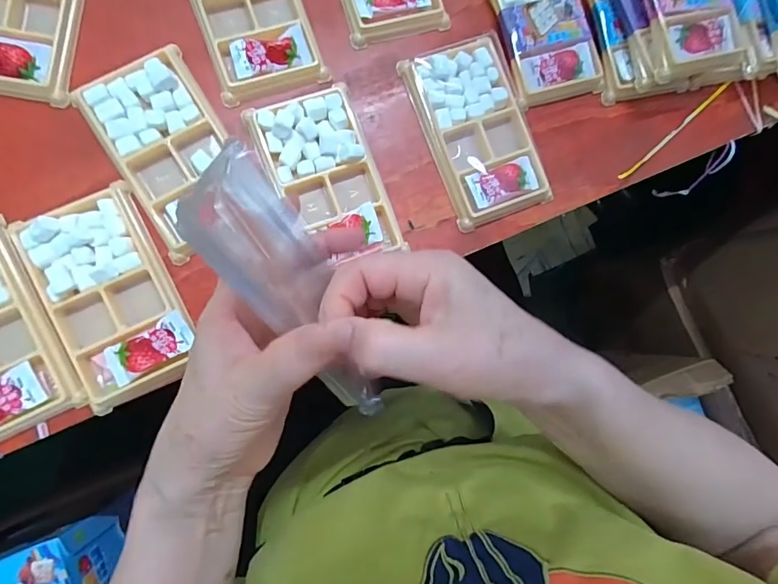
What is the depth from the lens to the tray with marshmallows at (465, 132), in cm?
34.1
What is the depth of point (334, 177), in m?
0.312
